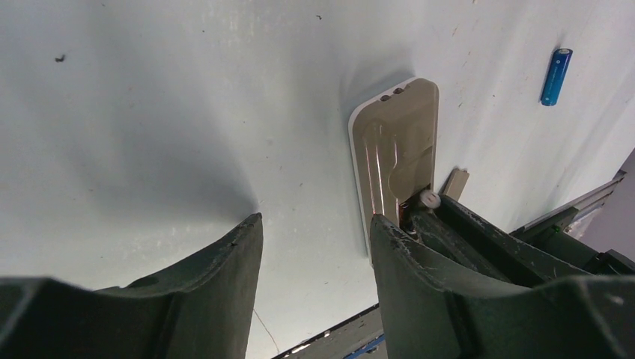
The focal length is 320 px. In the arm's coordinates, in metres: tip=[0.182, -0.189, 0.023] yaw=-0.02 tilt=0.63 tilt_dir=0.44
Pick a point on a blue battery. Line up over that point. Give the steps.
Blue battery: pixel (561, 57)
Where the gripper would land: (297, 201)
Offset right in the image ≈ 0.213 m
Offset up in the image ≈ 0.042 m
Image right, in the arm's axes = (cos(yaw), sin(yaw)) = (cos(-0.02), sin(-0.02)) = (1.000, -0.020)
Image up, in the arm's axes = (-sin(yaw), cos(yaw)) = (0.020, 1.000)
Move = offset right · image right + offset up · image up = 0.213 · (1.000, -0.020) + 0.042 · (0.020, 1.000) = (0.214, 0.038) m
Goal = tip + move = (0.182, -0.189) + (0.214, 0.038) = (0.396, -0.151) m
Length of the move = √(0.214² + 0.038²) = 0.217 m
Lined up before moving (within 0.02 m)? 0.217 ≥ 0.02, so no
